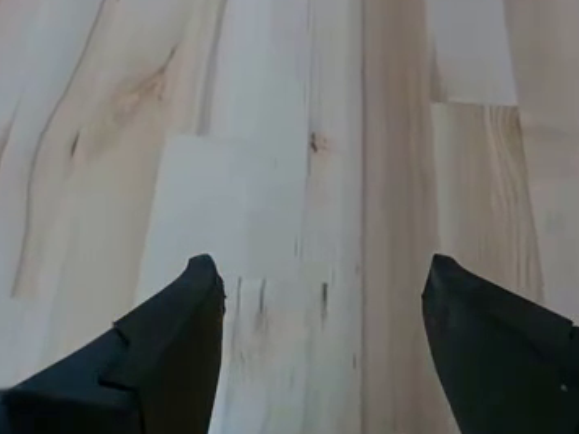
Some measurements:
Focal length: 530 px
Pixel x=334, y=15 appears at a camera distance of 29.1 cm.
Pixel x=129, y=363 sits 6.4 cm from the camera.
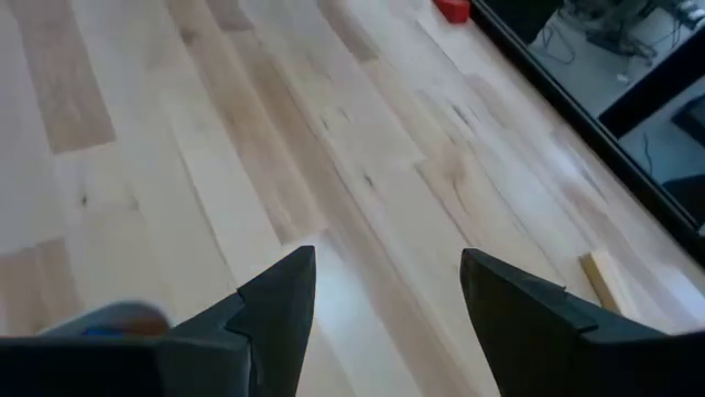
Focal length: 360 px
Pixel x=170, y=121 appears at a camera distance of 32.6 cm.
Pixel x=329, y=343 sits 26.4 cm from the camera.
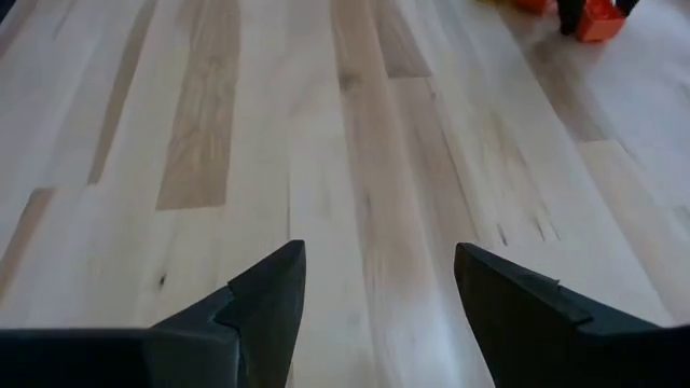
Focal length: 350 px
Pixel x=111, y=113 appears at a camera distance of 28.2 cm.
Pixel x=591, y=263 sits 22.0 cm from the camera.
